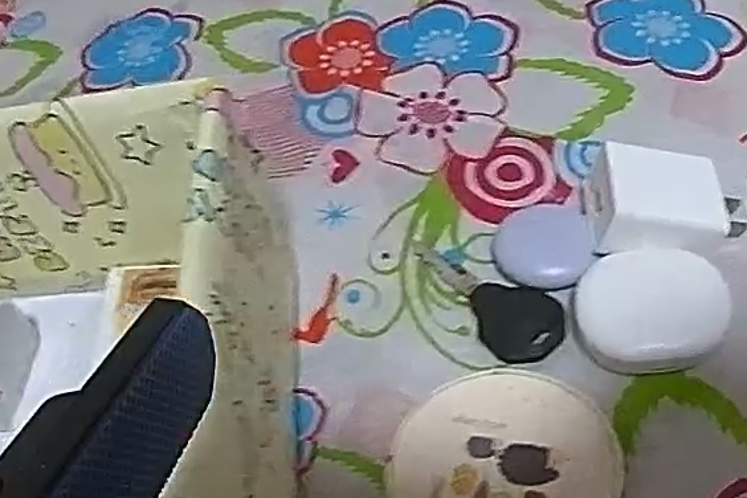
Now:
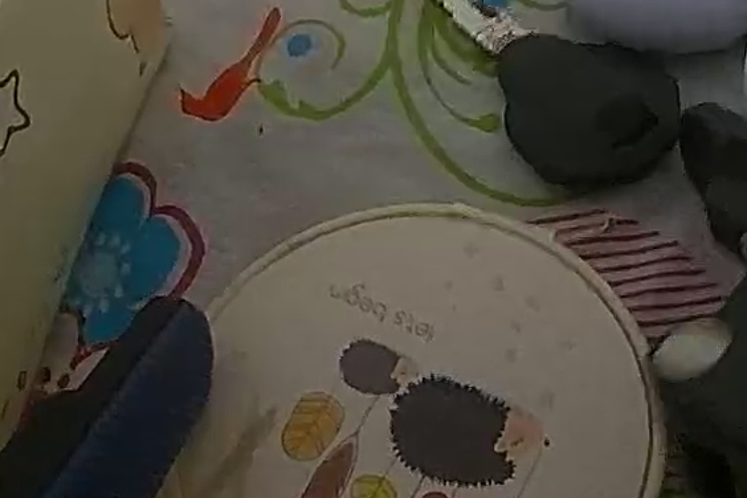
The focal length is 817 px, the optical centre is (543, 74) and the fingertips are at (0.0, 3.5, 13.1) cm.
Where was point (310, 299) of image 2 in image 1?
[442, 424]
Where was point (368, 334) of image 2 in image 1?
[475, 433]
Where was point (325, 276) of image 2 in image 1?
[445, 412]
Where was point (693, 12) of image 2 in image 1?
[566, 267]
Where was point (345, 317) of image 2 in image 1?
[460, 428]
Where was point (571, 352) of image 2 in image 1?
[568, 421]
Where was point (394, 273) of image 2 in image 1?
[477, 404]
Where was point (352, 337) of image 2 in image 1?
[468, 436]
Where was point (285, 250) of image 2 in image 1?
[424, 403]
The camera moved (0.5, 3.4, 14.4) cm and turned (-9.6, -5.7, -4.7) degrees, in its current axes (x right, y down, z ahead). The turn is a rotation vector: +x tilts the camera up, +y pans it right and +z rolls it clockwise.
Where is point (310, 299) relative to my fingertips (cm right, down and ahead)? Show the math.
Same point in image 1: (442, 424)
Lens distortion: too large to triangulate
Estimated depth ≈ 11.8 cm
Right of the camera ≈ -3.6 cm
Down from the camera ≈ 3.5 cm
Offset = (right, down, depth) - fingertips = (-3.6, 3.5, 11.8) - (0.0, 3.5, 13.1) = (-3.6, 0.0, -1.3) cm
Would closing now pinch that exact spot? maybe
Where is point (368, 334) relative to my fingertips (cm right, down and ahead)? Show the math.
Same point in image 1: (475, 433)
Lens distortion: too large to triangulate
Estimated depth ≈ 11.4 cm
Right of the camera ≈ -2.6 cm
Down from the camera ≈ 3.8 cm
Offset = (right, down, depth) - fingertips = (-2.6, 3.8, 11.4) - (0.0, 3.5, 13.1) = (-2.6, 0.3, -1.7) cm
Would closing now pinch that exact spot? maybe
